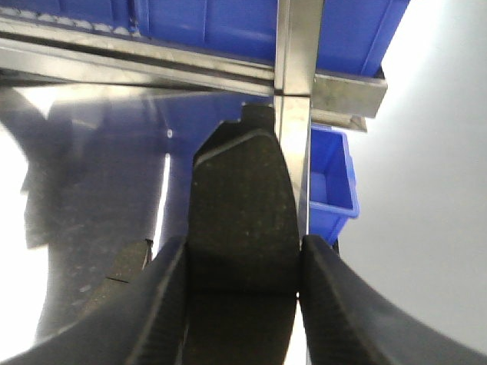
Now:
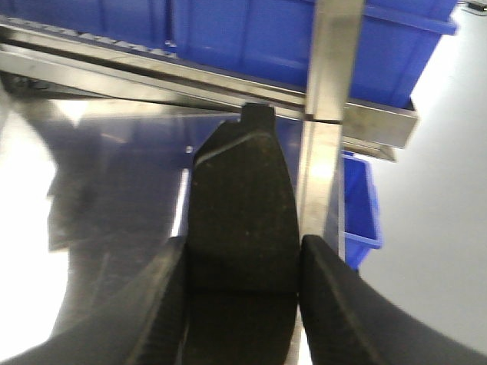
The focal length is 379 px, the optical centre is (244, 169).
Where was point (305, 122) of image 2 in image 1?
[275, 97]
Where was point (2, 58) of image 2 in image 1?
out of view
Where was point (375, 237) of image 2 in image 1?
[352, 207]
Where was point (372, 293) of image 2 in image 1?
on the gripper
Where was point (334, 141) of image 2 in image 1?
[304, 116]
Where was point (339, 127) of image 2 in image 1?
[309, 100]
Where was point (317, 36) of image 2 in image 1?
[280, 8]
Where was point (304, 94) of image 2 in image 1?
[273, 68]
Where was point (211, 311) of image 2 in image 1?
moved
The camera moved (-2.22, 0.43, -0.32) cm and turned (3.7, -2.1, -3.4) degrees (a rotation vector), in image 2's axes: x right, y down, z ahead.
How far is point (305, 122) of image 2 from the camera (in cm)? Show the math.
In image 1: (275, 97)
Lens distortion: small
Corrected for the turn = (275, 97) rotated by (-3.7, 2.1, 3.4) degrees = (292, 124)
Disparity in x = 292 − 305 = -13 px
Pixels from centre = 292 − 244 = 48 px
Depth = (focal length × move right − pixels from centre × move ahead) / disparity = (379 × (-2.22) − 48 × (-0.32)) / (-13) = (-841.38 − (-15.36)) / (-13) = -826.02 / (-13) = 63.5 cm
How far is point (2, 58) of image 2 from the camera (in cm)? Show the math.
In image 1: out of view, so can't triangulate
Estimated depth ≈ 68.1 cm
